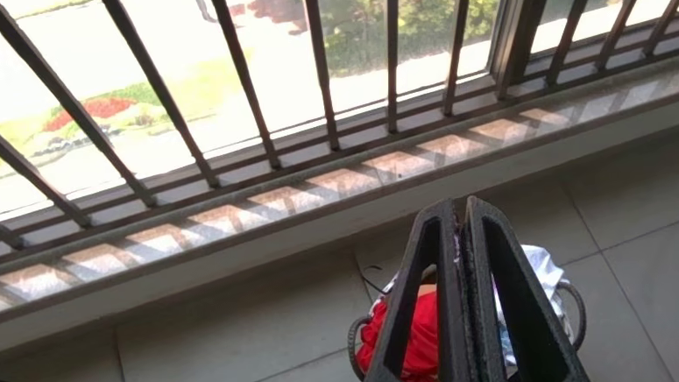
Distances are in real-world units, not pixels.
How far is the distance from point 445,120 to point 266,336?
0.712 m

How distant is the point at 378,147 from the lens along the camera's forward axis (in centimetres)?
137.5

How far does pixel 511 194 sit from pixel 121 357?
3.641 feet

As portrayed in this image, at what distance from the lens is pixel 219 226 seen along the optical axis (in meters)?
1.314

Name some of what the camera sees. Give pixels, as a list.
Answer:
- laundry basket [573, 312]
- red garment [420, 338]

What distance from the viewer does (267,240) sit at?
140.6 centimetres

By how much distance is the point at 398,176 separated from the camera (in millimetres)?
1365

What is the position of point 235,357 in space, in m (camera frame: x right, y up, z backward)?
(-0.261, -0.426, -1.453)

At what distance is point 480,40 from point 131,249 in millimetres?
944

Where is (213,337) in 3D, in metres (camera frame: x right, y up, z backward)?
(-0.320, -0.379, -1.480)

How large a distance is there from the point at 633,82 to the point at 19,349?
5.622 feet

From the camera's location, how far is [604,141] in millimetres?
1494

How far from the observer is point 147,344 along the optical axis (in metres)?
1.484

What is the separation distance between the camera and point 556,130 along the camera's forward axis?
1.407 metres

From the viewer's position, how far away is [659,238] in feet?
4.750
